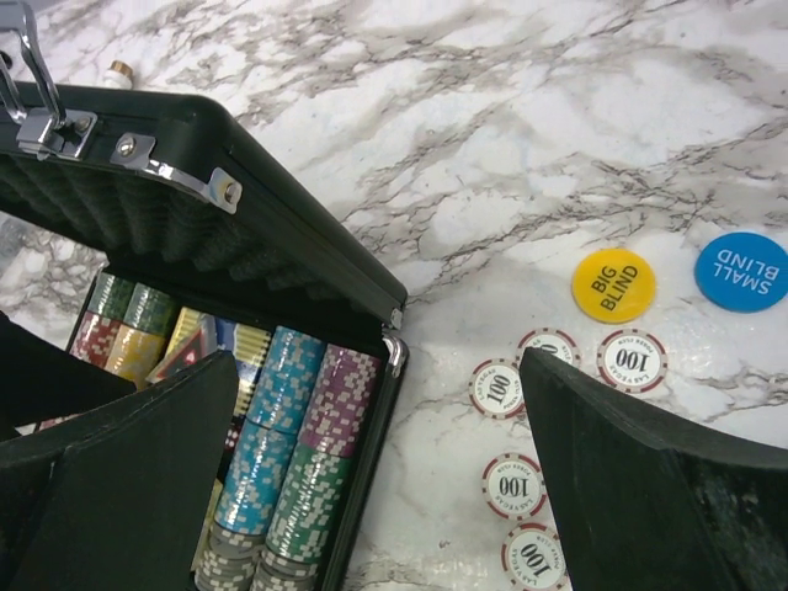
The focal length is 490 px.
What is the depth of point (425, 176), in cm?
38.2
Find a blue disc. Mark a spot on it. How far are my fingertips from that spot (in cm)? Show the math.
Where the fingertips would meet: pixel (377, 362), depth ≈ 14.9 cm
Blue disc: pixel (743, 265), depth ≈ 29.2 cm
Forward = object depth − fingertip depth = 29.2 − 14.9 = 14.3 cm
Right of the fingertips ≈ 21.7 cm
Down from the fingertips ≈ -4.0 cm
Distance = √(forward² + right² + down²) = √(14.3² + 21.7² + (-4.0)²) = 26.3 cm
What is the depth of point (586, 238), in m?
0.330
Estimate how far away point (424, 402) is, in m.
0.339
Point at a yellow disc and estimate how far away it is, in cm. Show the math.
Location: (613, 283)
Edge pixels: (573, 286), (655, 286)
Size in pixels = 655 − 573 = 82 px
Physical size ≈ 5.0 cm
Depth = focal length × physical size / size in pixels = 490 × 5.0 / 82 = 29.9 cm
